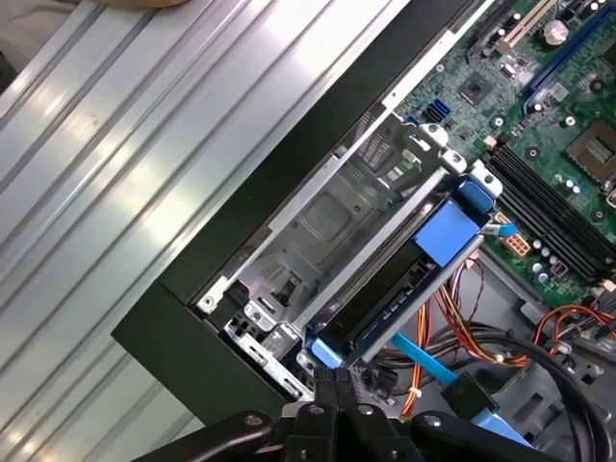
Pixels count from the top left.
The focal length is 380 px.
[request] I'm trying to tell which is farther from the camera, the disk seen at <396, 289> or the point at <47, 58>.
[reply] The point at <47, 58>
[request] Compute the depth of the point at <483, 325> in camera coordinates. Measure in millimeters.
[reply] 288 millimeters
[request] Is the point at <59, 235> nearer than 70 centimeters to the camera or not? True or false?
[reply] True
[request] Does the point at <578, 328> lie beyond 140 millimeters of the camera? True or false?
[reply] True
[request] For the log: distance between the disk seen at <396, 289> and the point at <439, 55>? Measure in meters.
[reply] 0.111 meters
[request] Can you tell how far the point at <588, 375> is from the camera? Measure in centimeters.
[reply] 27.2 centimeters
